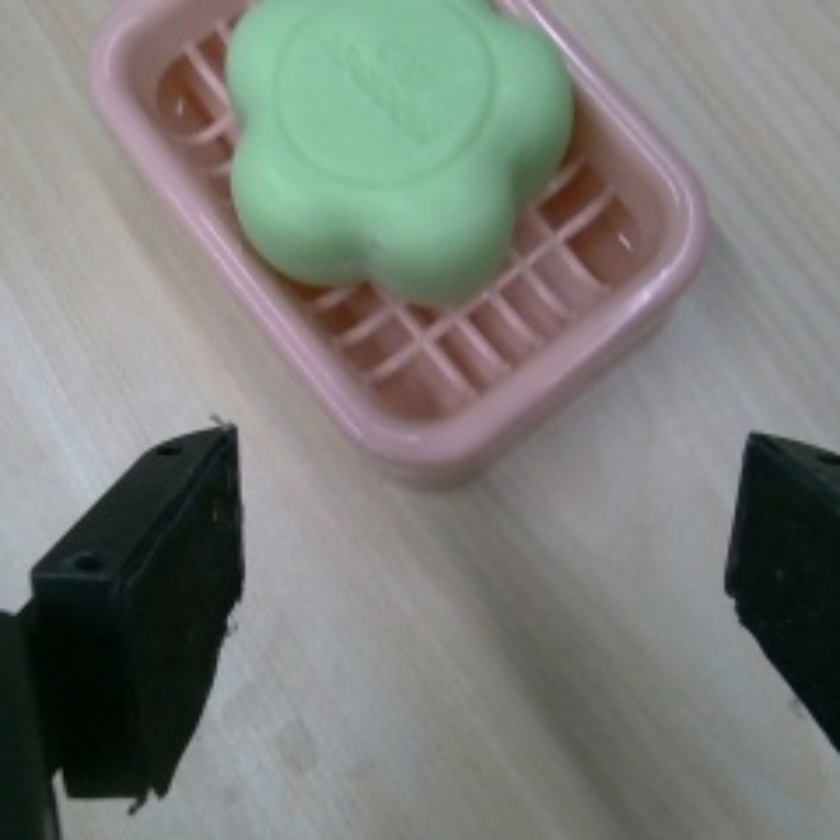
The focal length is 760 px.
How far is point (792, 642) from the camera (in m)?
0.086
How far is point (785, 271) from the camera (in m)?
0.174
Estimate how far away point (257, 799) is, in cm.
16.4
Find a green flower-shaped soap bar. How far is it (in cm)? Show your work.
Pixel: (400, 96)
Edge pixels: (236, 152), (561, 152)
Span in pixels = 561 - 236 = 325 px
Real span ≈ 5.8 cm
Distance from the camera = focal length * real span / span in pixels = 760 * 5.8 / 325 = 13.6 cm
